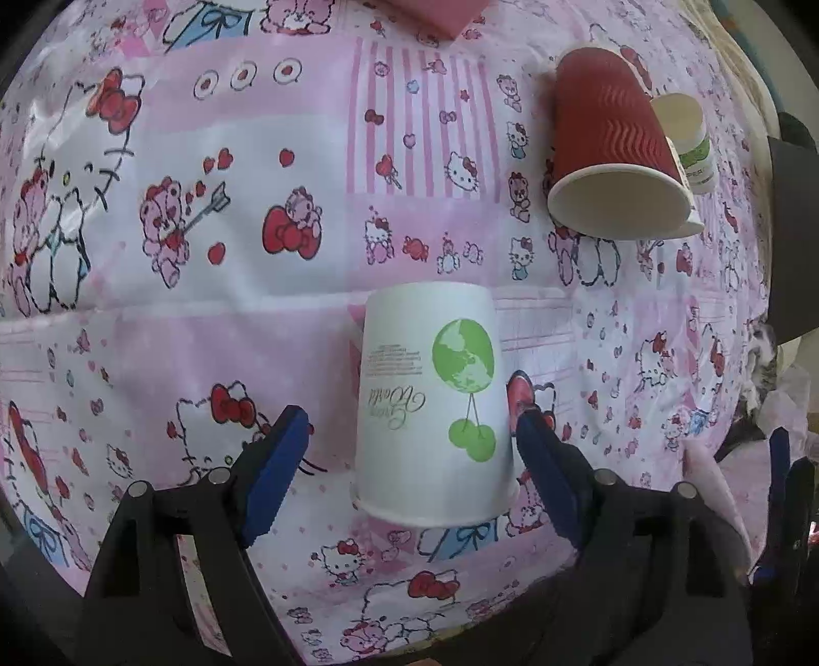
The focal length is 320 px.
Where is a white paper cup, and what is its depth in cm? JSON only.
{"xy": [433, 449], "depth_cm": 9.1}
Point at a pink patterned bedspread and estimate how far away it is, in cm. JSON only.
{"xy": [214, 179], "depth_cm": 11.0}
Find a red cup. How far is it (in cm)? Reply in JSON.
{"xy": [618, 181], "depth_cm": 11.3}
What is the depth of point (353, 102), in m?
0.124
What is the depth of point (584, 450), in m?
0.197
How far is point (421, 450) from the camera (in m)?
0.091
